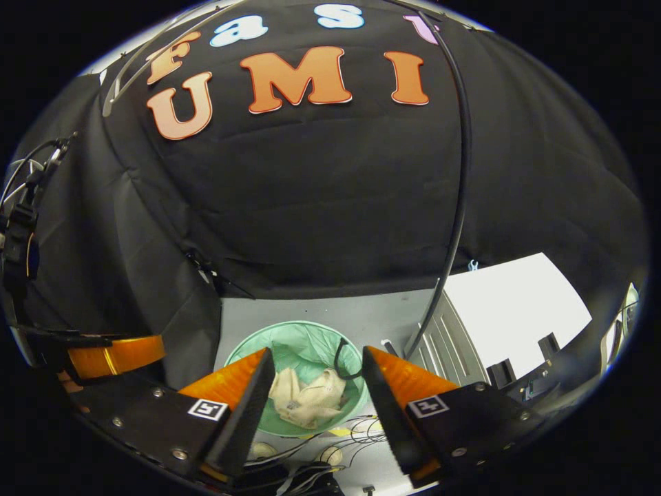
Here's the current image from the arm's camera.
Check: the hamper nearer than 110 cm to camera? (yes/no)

Yes

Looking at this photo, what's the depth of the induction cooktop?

Not in frame

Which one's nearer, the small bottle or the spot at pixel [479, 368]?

No small bottle in this image

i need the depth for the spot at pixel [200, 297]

Around 108.0 cm

